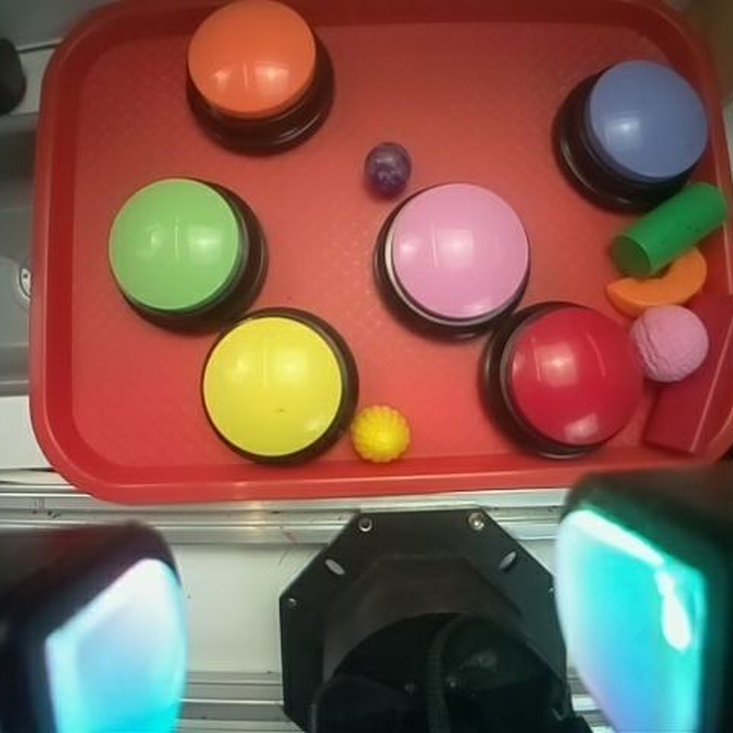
Query: If this photo were flipped upside down, would the orange button located at [257, 60] appear above the pink button located at [455, 255]?
(A) yes
(B) no
Result: (B)
Query: Which way in the image would the purple button located at [640, 122] need to slide to cover the pink button located at [455, 255], left or right?
(A) left
(B) right
Result: (A)
Query: If you cut the picture in two and binned the half without the green cylinder located at [669, 229], which half, right or left, did you bin?
(A) left
(B) right
Result: (A)
Query: Want the purple button located at [640, 122] closer to the image centre? Push it from which side, right or left?
(A) left
(B) right
Result: (B)
Query: If I poke the right side of the green button located at [182, 249], as seen in the image, does it move closer to the pink ridged ball located at [669, 344]?
(A) yes
(B) no
Result: (B)
